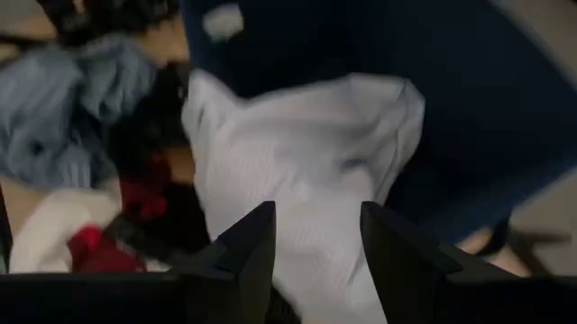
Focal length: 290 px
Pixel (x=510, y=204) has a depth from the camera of 22.9 cm.
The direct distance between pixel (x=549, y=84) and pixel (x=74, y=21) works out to 58.4 cm.
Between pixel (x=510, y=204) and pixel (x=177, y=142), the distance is 49.9 cm.
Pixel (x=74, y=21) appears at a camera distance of 41.6 cm.
